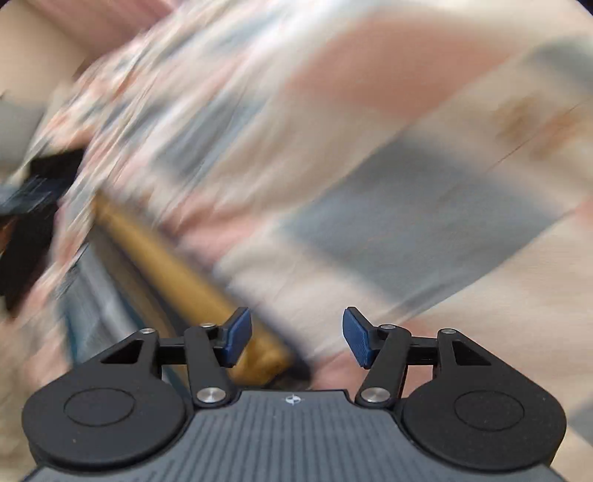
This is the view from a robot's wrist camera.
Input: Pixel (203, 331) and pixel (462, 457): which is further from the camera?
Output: Pixel (203, 331), it's more distant.
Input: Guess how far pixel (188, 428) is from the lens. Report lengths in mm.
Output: Estimated at 45 mm.
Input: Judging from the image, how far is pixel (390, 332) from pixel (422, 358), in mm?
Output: Looks like 16 mm.
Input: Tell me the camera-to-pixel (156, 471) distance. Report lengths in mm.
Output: Pixel (156, 471) sits about 33 mm away.
